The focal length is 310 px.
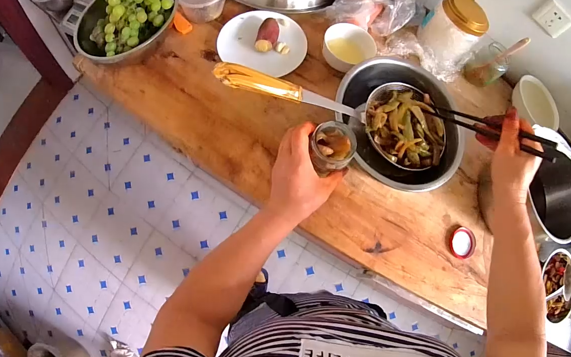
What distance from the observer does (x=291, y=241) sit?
53.63 inches

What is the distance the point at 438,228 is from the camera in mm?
538

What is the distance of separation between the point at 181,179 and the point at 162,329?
1127 mm

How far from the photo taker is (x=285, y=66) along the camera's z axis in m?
0.570

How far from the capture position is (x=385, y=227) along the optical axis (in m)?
0.524

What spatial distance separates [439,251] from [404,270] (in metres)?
0.084

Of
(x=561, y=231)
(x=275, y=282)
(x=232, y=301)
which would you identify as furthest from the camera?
(x=275, y=282)

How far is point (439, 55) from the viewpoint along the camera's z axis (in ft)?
2.019

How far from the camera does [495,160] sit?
318mm

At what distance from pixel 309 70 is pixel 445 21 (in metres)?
0.340

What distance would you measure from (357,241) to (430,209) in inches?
6.45

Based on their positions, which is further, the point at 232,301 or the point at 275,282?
the point at 275,282

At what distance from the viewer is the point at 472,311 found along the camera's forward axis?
1.629 feet

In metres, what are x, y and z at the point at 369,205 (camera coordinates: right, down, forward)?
(0.147, 0.048, 0.531)

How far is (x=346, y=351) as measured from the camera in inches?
10.18

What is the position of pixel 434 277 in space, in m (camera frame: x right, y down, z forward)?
(0.275, 0.190, 0.513)

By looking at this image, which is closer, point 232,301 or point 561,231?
point 232,301

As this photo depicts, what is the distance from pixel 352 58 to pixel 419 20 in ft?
0.941

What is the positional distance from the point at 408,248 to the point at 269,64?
16.95 inches

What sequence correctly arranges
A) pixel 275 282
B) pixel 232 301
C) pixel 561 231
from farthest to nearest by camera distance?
pixel 275 282 > pixel 561 231 > pixel 232 301

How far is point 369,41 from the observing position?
22.04 inches

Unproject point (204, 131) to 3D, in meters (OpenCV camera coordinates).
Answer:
(-0.143, -0.081, 0.526)

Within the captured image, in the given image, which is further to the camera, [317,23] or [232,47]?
[317,23]
